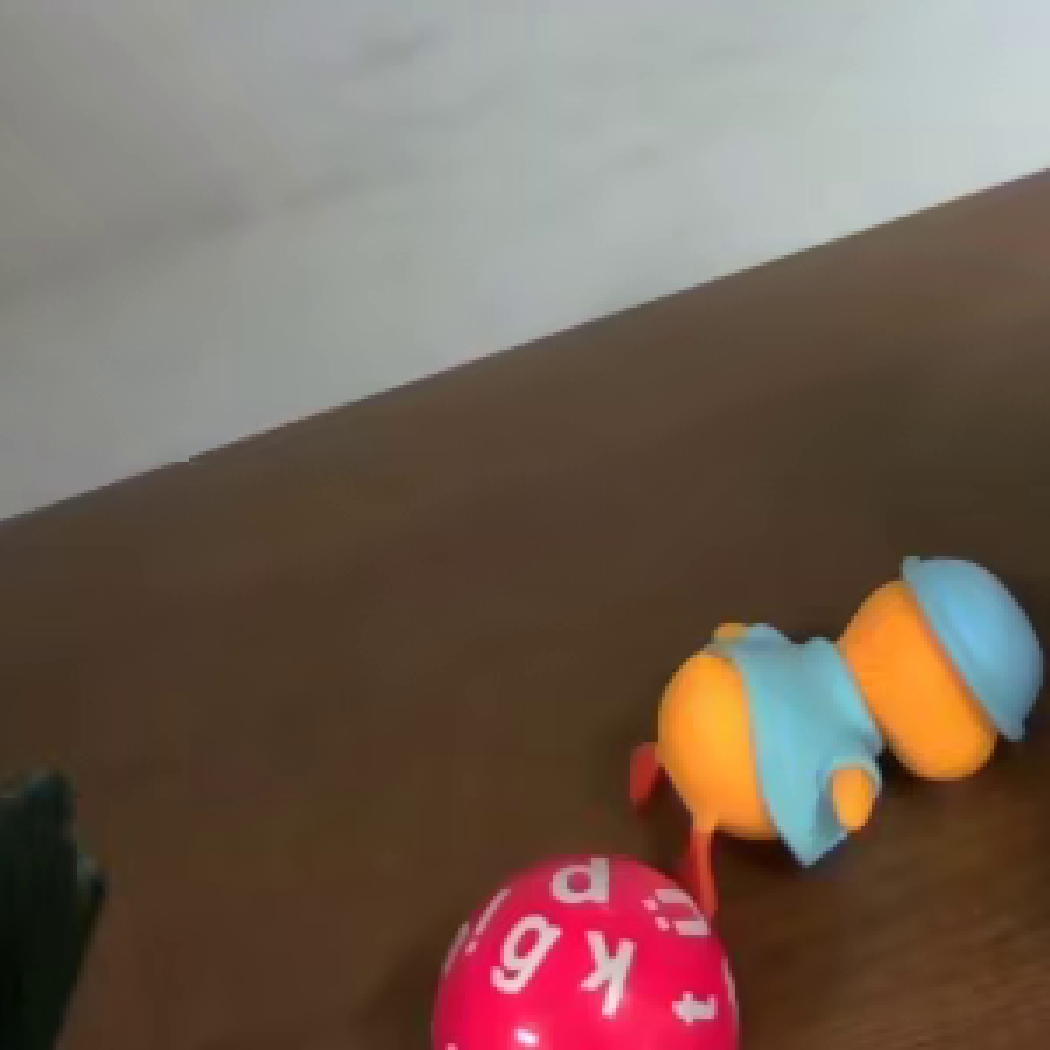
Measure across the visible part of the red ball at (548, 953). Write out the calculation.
Real span ≈ 5.5 cm
Edges: (449, 953), (722, 953)
Span in the image = 722 - 449 = 273 px
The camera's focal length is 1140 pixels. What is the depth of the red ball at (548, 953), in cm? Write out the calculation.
Distance from the camera = focal length · real span / span in the image = 1140 · 5.5 / 273 = 23.0 cm
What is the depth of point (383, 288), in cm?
60.7
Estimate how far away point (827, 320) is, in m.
0.543
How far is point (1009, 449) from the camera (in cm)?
41.2
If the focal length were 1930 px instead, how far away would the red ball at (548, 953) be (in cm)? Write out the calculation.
Distance from the camera = focal length · real span / span in the image = 1930 · 5.5 / 273 = 38.9 cm
